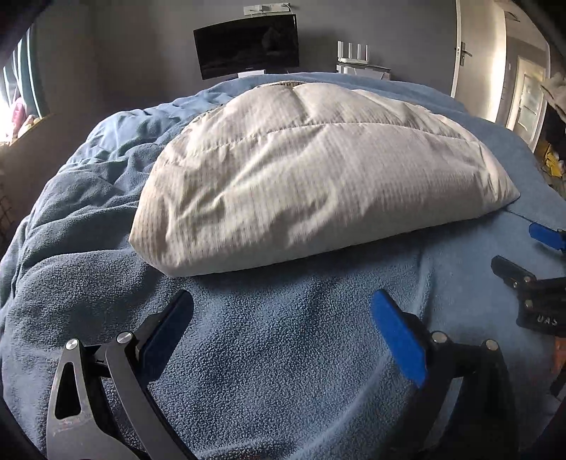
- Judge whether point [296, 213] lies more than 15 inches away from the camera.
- No.
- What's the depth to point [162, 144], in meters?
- 0.385 meters.
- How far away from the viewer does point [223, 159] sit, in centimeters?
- 18.4 centimeters.
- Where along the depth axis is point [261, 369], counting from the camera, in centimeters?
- 12.6 centimeters.
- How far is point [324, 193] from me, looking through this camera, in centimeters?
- 16.1 centimeters.
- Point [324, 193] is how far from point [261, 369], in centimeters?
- 13.5 centimeters.
